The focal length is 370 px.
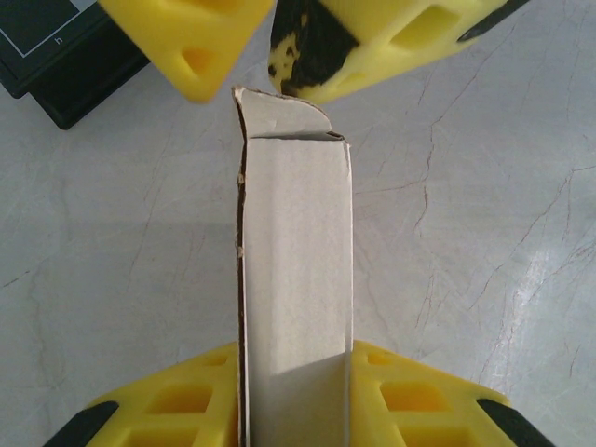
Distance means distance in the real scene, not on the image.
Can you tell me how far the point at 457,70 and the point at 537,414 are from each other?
0.204 meters

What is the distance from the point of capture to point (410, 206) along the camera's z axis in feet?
0.708

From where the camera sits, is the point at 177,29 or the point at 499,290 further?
the point at 499,290

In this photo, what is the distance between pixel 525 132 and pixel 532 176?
0.028 m

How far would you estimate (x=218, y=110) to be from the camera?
9.19 inches

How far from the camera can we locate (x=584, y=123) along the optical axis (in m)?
0.220

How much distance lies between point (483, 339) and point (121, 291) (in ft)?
0.683

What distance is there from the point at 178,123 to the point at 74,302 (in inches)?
4.94

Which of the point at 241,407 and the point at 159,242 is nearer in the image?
the point at 241,407

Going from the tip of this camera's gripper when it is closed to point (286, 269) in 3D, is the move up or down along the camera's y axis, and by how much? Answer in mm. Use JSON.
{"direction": "up", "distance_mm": 26}

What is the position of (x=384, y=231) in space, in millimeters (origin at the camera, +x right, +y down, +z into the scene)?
(53, 4, 214)

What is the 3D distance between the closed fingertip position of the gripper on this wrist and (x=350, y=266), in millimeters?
33

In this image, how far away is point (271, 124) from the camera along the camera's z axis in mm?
74

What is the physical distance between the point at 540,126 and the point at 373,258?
132 mm

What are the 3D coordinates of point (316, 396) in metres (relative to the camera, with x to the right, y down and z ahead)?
(0.005, 0.035, 0.074)

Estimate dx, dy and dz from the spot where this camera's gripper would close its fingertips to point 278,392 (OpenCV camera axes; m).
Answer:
(-0.004, -0.002, -0.021)

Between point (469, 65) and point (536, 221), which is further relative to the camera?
point (469, 65)

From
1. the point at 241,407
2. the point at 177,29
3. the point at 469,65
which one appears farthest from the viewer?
the point at 469,65

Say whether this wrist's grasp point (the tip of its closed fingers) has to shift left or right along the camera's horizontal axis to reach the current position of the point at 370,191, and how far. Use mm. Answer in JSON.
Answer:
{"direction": "right", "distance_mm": 45}

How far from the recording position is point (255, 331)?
7.1cm

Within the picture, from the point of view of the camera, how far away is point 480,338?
0.656 ft

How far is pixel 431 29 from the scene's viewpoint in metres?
0.062

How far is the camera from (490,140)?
22.1 centimetres

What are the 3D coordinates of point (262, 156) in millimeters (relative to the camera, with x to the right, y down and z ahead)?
(-6, -14, 73)

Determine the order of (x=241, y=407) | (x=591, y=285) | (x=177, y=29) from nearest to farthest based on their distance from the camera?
(x=177, y=29) → (x=241, y=407) → (x=591, y=285)

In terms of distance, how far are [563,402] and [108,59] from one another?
12.83 inches

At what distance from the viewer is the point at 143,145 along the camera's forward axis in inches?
9.11
